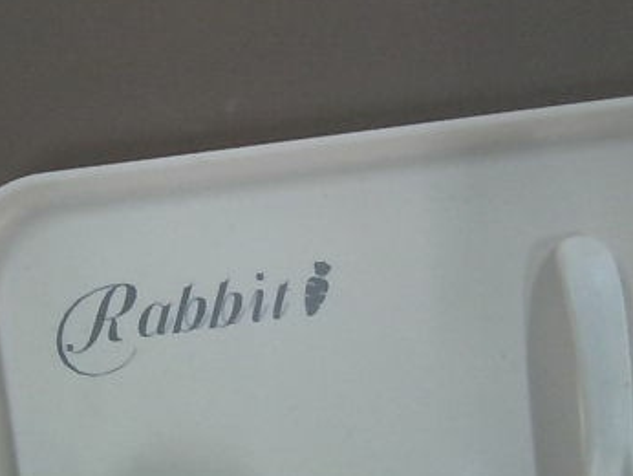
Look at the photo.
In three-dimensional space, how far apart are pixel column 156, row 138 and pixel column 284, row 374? 83 mm
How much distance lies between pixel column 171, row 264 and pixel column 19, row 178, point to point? Somewhere around 53 mm.
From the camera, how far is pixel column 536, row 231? It's 276 mm away.
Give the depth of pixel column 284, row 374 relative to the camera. Estimated at 265 mm.
